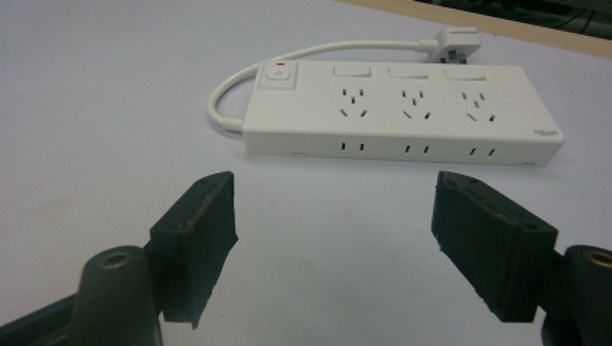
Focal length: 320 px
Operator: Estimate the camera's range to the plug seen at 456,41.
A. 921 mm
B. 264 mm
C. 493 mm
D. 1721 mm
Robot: B. 264 mm
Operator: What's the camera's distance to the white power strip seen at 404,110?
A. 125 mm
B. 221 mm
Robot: B. 221 mm
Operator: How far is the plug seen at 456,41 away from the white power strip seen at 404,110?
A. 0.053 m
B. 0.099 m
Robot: B. 0.099 m
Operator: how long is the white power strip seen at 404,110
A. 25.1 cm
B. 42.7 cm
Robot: A. 25.1 cm
